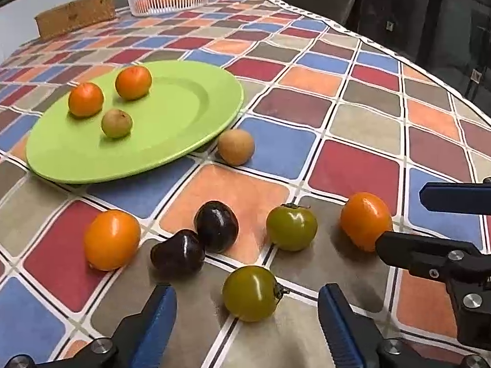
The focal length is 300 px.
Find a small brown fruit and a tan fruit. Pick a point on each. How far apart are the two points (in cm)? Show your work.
Small brown fruit: pixel (117, 123), depth ≈ 22.4 cm
Tan fruit: pixel (236, 146), depth ≈ 20.3 cm
Offset across the image ≈ 10.4 cm
Depth offset = 22.4 - 20.3 = 2.1 cm
Straight-line distance = √(offset across the image² + depth offset²) = √(10.4² + 2.1²) = 10.6 cm
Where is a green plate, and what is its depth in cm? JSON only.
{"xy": [172, 126], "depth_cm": 24.6}
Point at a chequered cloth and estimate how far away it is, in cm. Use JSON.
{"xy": [348, 174], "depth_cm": 21.1}
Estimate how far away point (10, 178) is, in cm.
21.8
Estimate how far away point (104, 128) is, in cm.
22.3
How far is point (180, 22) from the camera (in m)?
0.55
